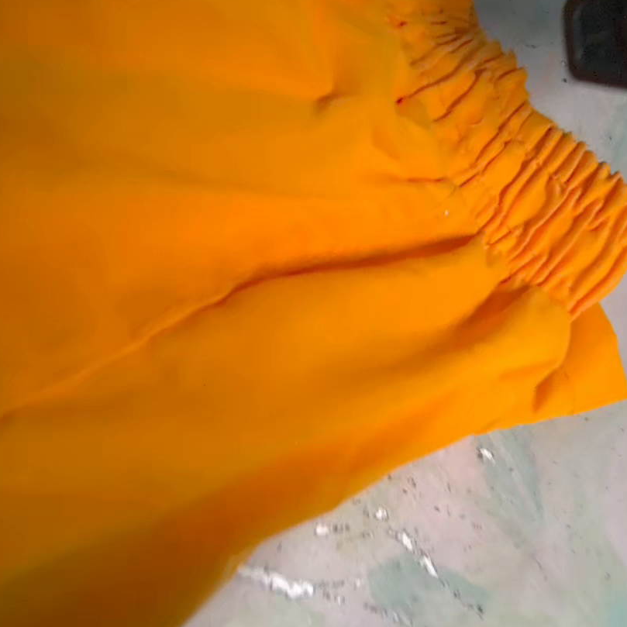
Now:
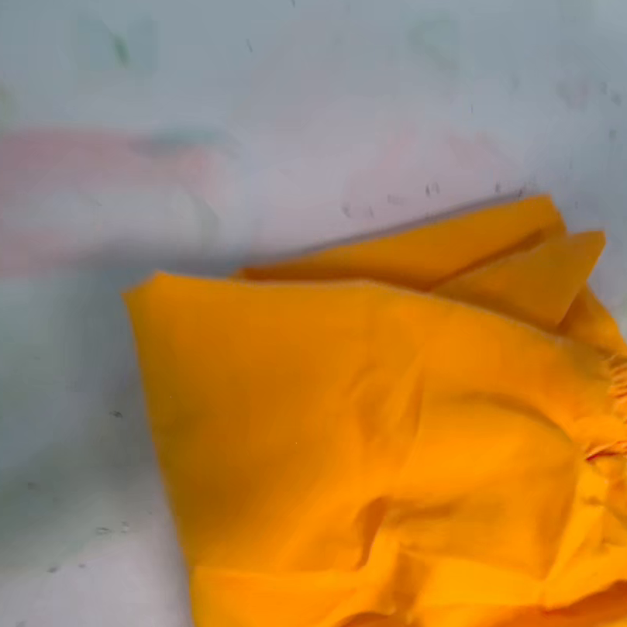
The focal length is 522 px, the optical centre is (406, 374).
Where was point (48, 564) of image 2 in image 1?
out of view
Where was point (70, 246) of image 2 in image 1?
out of view
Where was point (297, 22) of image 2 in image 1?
out of view
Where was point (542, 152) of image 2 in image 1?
out of view
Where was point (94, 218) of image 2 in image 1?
out of view
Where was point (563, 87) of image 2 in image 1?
out of view
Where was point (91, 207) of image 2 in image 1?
out of view
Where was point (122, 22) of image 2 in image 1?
out of view
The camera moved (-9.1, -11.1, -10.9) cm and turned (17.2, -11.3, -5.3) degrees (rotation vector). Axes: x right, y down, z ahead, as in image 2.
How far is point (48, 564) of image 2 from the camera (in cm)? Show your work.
Same point in image 1: out of view, so can't triangulate
Estimated depth: about 21.1 cm
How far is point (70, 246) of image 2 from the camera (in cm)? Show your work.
Same point in image 1: out of view, so can't triangulate
Estimated depth: about 24.3 cm
